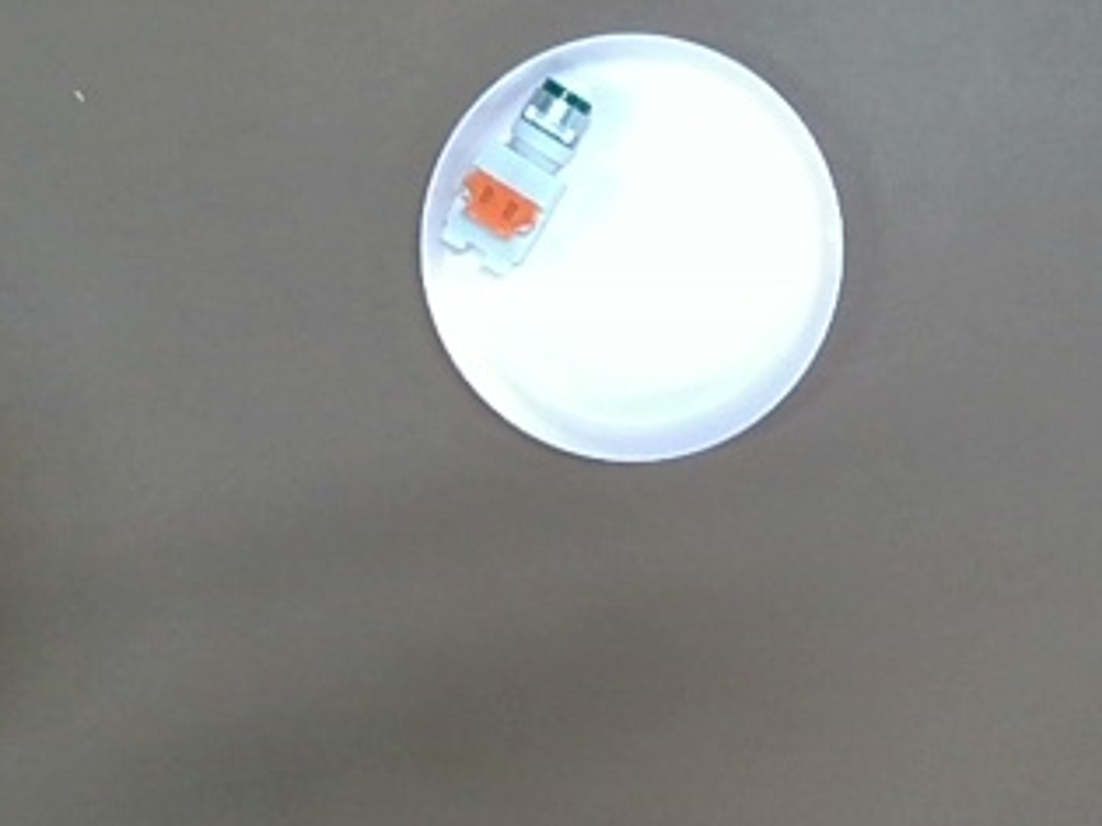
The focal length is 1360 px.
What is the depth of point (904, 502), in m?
0.620
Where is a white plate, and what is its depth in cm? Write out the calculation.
Pixel: (669, 306)
Opposite edges: (631, 36), (631, 460)
Size in pixels = 460 − 36 = 424 px
Actual size ≈ 18.4 cm
Depth = focal length × actual size / size in pixels = 1360 × 18.4 / 424 = 59.0 cm
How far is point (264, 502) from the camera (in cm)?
62.8
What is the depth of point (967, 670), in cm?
63.2
